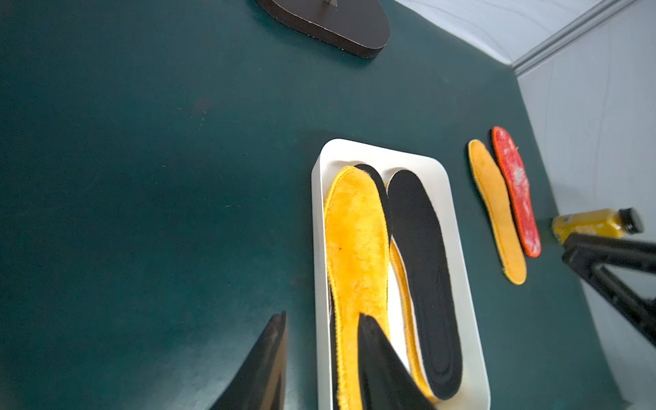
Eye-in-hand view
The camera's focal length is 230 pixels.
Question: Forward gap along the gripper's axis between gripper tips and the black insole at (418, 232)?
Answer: 162 millimeters from the fingertips.

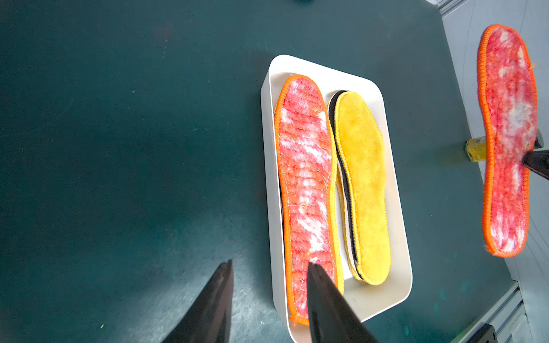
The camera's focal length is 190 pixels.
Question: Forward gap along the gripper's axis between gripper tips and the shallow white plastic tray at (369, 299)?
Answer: 73 millimeters from the fingertips.

